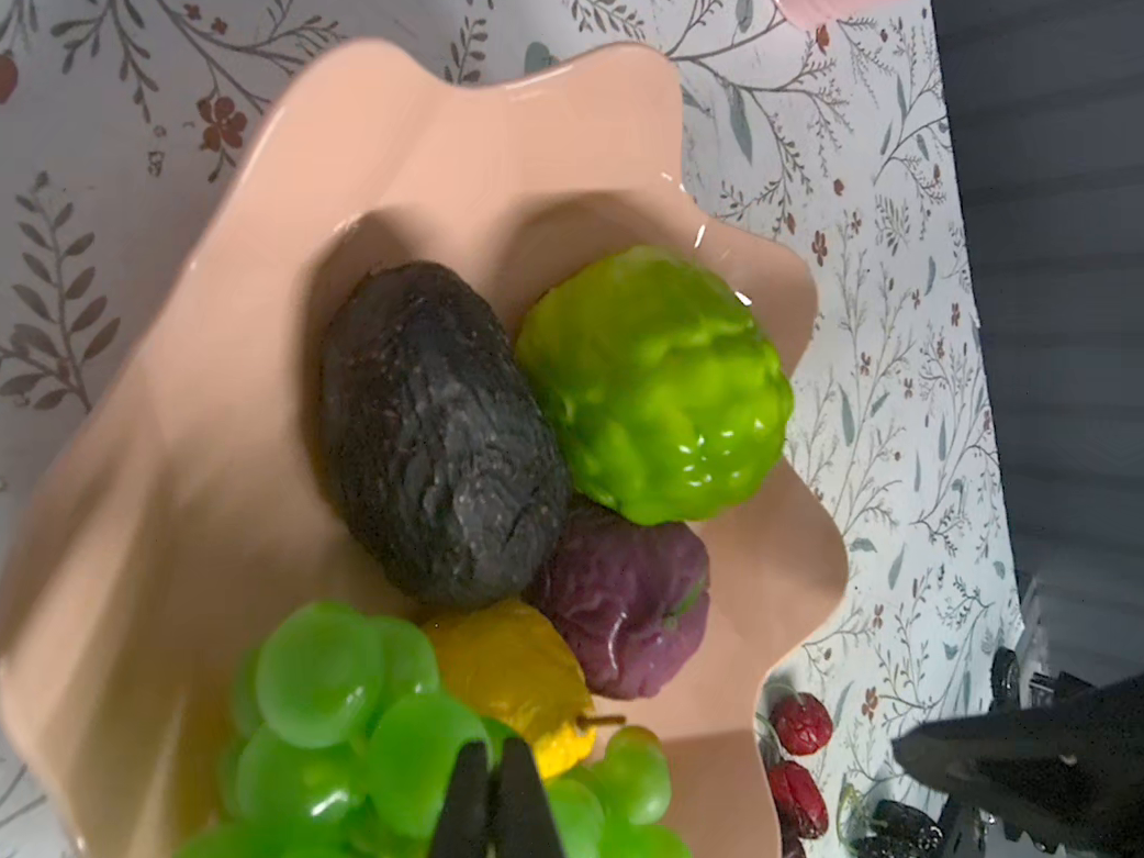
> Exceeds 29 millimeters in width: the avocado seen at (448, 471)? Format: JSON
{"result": true}
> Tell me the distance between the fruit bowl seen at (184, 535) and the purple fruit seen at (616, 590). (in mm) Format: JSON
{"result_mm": 108}
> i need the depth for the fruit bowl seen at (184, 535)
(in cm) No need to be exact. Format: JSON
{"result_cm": 15}
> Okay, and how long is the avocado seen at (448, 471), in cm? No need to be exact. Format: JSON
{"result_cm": 8}
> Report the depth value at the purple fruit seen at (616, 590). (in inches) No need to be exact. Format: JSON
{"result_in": 8}
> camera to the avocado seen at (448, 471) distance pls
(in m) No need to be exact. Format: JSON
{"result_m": 0.17}
